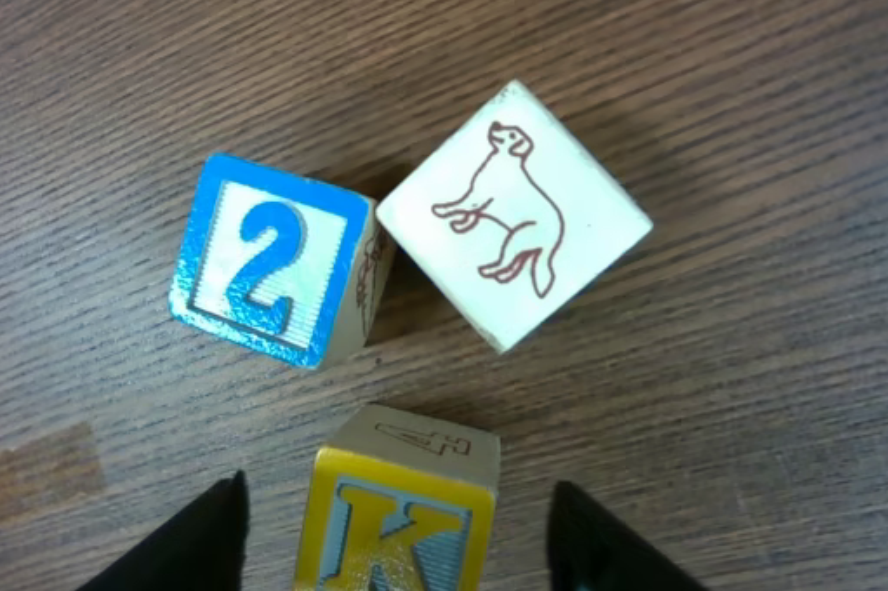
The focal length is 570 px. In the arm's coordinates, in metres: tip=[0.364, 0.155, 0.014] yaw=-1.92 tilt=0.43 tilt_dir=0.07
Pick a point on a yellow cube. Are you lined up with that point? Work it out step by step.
Yellow cube: at (400, 503)
Going straight down, the gripper lands at: (396, 508)
Gap right in the picture ≈ 0.002 m
Gap up in the picture ≈ 0.003 m
Picture right, in the arm's axes = (cos(yaw), sin(yaw)) = (cos(-1.92), sin(-1.92)) = (-0.342, -0.940)
Picture up, in the arm's axes = (-sin(yaw), cos(yaw)) = (0.940, -0.342)
Move = gap right × picture right + gap up × picture up = 0.002 × (-0.342, -0.940) + 0.003 × (0.940, -0.342) = (0.002, -0.003) m
Target = tip + move = (0.364, 0.155) + (0.002, -0.003) = (0.366, 0.152) m
Length of the move = √(0.002² + (-0.003)²) = 0.004 m
Lined up (within 0.02 m)? 0.004 < 0.02, so yes
